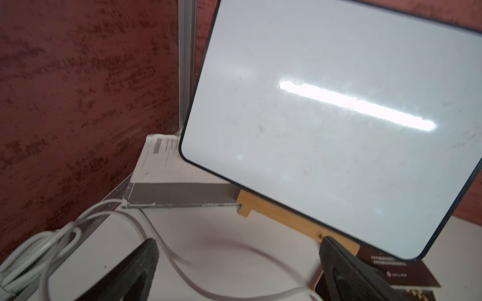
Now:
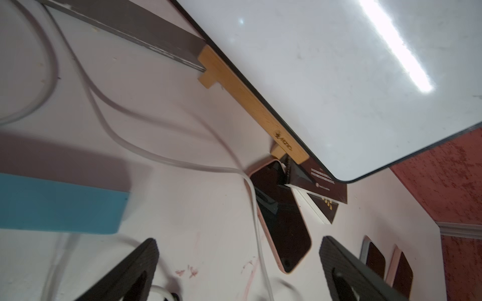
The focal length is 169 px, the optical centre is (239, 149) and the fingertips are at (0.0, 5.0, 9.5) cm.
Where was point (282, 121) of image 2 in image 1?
[319, 222]
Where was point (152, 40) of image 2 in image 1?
[202, 200]
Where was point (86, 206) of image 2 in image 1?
out of view
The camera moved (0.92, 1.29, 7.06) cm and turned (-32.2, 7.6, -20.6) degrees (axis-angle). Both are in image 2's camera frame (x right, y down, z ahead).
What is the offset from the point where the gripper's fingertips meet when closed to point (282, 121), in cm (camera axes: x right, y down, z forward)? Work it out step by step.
Same point in image 1: (319, 222)
Lens distortion: small, but non-square pixels can throw off triangulation
Depth by eye ≈ 24.1 cm
Right of the camera ≈ 6.2 cm
Down from the camera ≈ -3.7 cm
Offset = (right, down, depth) − fingertips = (6.2, -3.7, 24.1) − (0.0, 5.0, 9.5) = (6.2, -8.7, 14.6) cm
Between the fingers? no
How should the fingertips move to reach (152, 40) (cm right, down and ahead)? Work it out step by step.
Same point in image 1: (202, 200)
Lens distortion: small, but non-square pixels can throw off triangulation
Depth by eye ≈ 21.5 cm
Right of the camera ≈ -11.0 cm
Down from the camera ≈ -13.1 cm
Offset = (right, down, depth) − fingertips = (-11.0, -13.1, 21.5) − (0.0, 5.0, 9.5) = (-11.0, -18.1, 12.0) cm
Between the fingers? no
